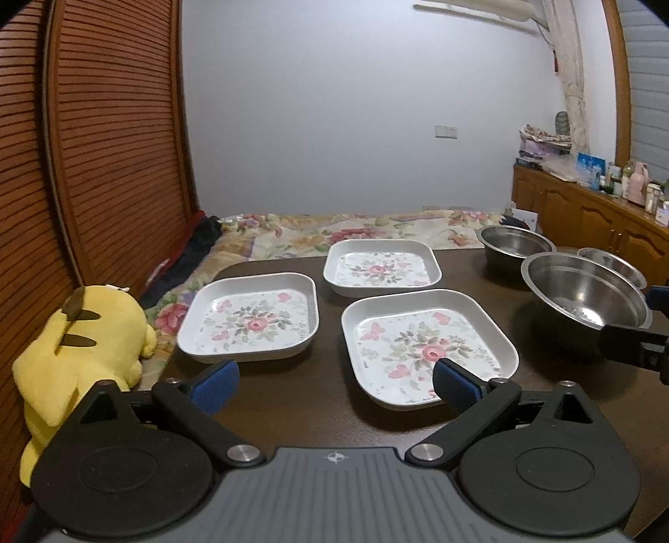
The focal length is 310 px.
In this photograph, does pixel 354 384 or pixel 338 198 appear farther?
pixel 338 198

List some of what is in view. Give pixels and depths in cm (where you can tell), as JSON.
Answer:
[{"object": "floral bedspread", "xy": [346, 232]}, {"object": "small steel bowl", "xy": [621, 267]}, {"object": "wooden cabinet", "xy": [593, 217], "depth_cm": 123.7}, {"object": "large steel bowl", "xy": [586, 299], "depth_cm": 31.0}, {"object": "yellow plush toy", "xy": [79, 346], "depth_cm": 44.5}]

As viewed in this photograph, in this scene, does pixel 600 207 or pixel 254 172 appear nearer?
pixel 600 207

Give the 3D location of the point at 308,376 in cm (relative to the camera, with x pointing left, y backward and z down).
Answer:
(2.7, -27.0, 7.7)

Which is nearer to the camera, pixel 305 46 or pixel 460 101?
pixel 305 46

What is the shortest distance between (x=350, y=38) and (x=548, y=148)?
1583 mm

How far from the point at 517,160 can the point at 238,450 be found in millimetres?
2583

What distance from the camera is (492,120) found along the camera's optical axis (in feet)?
6.12

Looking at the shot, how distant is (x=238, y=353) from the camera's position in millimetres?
267

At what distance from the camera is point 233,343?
30.7 centimetres

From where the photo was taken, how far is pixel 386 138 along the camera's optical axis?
1.97 m

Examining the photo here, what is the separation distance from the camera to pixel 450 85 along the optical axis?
1.76 metres

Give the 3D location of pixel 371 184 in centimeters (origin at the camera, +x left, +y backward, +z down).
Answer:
(-23.2, -213.0, -75.5)

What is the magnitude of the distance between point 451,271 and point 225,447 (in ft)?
1.36

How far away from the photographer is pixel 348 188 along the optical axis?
7.032 ft

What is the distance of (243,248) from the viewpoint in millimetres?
1157

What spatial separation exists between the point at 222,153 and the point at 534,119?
94.98 inches

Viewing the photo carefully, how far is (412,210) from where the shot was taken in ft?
7.29
